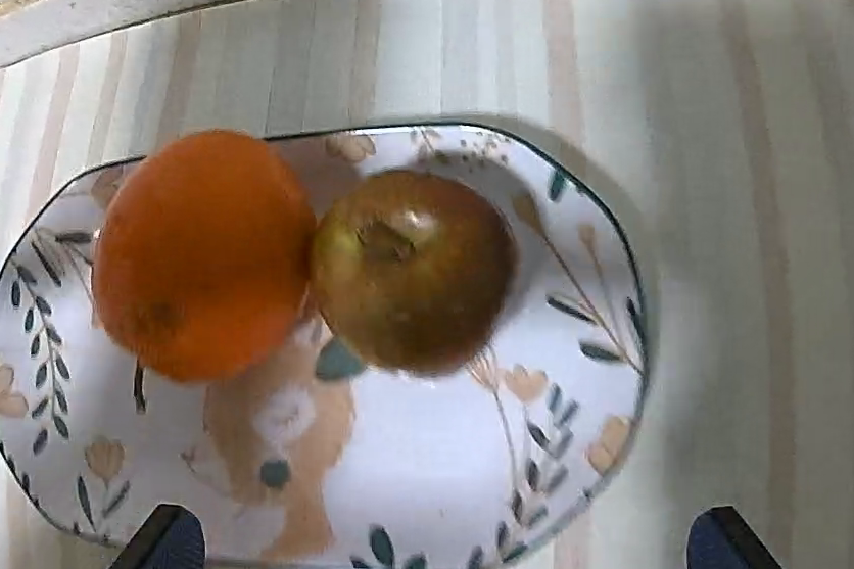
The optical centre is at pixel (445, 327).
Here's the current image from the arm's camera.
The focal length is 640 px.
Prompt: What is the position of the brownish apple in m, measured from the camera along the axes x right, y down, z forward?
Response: [-0.009, -0.024, 0.177]

